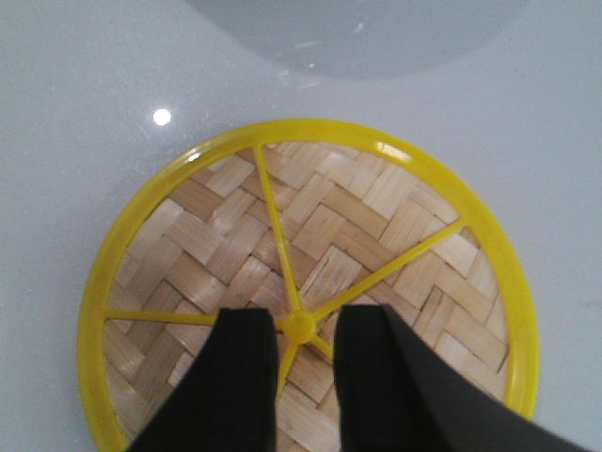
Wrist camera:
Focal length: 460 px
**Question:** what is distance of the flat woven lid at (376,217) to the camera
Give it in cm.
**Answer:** 22.2 cm

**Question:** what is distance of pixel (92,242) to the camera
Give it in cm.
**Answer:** 25.5 cm

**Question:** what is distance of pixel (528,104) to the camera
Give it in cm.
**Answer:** 26.7 cm

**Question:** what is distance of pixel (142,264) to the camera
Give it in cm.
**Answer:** 22.7 cm

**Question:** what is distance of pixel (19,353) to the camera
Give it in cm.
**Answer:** 24.2 cm

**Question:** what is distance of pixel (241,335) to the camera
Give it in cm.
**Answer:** 9.7 cm

